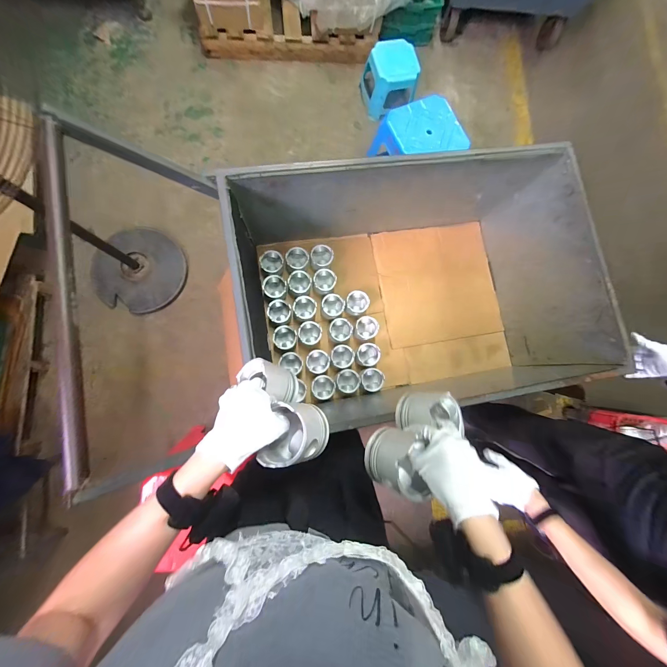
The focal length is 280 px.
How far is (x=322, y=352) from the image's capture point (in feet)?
3.709

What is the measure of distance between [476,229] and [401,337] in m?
0.619

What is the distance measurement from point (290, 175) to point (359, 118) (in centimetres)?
114.3

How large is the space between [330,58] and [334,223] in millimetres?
1062

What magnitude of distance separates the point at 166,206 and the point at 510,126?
1.880m

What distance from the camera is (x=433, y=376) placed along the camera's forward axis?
122.9 cm

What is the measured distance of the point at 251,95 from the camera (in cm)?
153.1

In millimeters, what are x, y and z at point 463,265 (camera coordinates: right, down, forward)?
(579, -305, 1252)

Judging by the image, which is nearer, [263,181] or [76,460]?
[76,460]

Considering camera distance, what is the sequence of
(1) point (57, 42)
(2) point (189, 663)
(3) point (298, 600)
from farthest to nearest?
1. (1) point (57, 42)
2. (3) point (298, 600)
3. (2) point (189, 663)

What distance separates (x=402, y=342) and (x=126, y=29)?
81.75 inches

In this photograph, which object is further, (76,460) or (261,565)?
(76,460)

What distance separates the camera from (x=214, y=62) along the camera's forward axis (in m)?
1.446

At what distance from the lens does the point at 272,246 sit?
117.6 cm

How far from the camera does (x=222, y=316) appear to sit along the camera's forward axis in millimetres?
1375

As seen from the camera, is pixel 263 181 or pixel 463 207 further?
pixel 463 207

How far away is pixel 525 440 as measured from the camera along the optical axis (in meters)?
0.818

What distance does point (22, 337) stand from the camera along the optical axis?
1167 mm

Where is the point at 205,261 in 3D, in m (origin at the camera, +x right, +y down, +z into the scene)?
(-0.631, -0.354, 1.383)

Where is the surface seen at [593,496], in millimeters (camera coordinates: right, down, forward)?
(616, 385, 664)

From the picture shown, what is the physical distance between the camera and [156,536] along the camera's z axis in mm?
318

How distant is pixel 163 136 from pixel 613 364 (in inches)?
83.70

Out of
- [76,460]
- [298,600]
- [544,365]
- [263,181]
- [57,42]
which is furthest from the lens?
[57,42]
